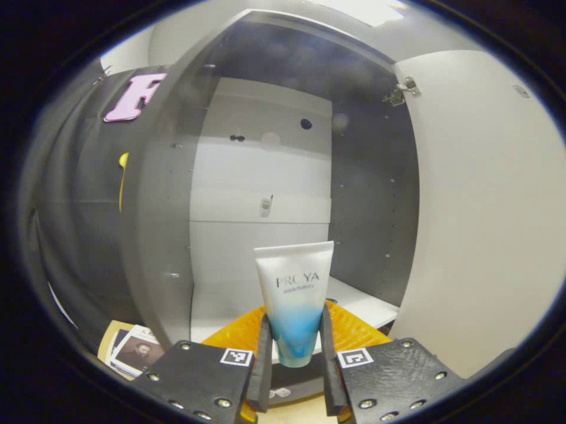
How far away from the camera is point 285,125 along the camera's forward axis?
0.48 metres

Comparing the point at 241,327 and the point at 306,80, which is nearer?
the point at 241,327

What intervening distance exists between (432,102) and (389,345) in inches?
15.83

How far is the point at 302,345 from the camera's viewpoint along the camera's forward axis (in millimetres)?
98

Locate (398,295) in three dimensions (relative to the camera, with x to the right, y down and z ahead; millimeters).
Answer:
(226, 190, 288)

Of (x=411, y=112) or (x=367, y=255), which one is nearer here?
(x=411, y=112)

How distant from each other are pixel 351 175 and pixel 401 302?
35.5 cm

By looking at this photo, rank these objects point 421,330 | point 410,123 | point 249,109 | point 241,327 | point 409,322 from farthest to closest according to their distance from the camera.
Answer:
point 249,109
point 410,123
point 409,322
point 421,330
point 241,327

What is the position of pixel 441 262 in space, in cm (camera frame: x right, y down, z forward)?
(25.0, 9.0, 20.9)

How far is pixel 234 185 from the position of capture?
0.43 meters

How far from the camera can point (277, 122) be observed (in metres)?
0.47

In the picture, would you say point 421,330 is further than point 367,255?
No

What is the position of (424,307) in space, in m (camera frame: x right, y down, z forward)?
(0.242, 0.188, 0.217)

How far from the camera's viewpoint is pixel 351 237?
1.432 ft

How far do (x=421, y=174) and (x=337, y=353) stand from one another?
32.7 cm

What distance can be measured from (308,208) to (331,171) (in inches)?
5.88

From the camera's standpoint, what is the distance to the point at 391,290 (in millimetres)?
307

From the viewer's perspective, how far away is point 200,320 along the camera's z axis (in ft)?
0.80

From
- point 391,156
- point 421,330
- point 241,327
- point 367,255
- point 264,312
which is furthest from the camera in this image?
point 367,255

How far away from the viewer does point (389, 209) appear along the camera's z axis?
0.34 meters

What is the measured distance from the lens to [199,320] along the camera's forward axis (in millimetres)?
243

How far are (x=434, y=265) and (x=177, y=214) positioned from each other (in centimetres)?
41.3

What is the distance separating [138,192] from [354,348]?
0.536 feet
